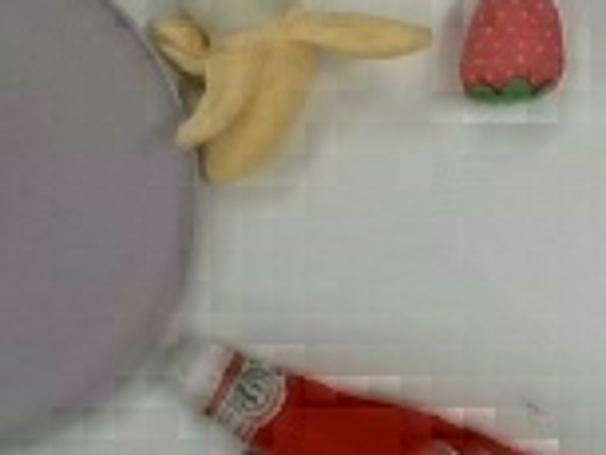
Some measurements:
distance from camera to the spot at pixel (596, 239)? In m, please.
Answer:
From the viewpoint of this photo, the spot at pixel (596, 239) is 0.61 metres away.
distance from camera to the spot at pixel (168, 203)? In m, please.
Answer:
From the viewpoint of this photo, the spot at pixel (168, 203) is 0.57 metres away.
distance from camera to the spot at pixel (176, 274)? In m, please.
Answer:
From the viewpoint of this photo, the spot at pixel (176, 274) is 0.57 metres away.
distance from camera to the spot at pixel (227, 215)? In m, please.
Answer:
From the viewpoint of this photo, the spot at pixel (227, 215) is 0.58 metres away.
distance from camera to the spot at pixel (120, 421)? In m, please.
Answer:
From the viewpoint of this photo, the spot at pixel (120, 421) is 0.57 metres away.
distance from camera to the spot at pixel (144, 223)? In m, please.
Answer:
From the viewpoint of this photo, the spot at pixel (144, 223) is 0.57 metres away.
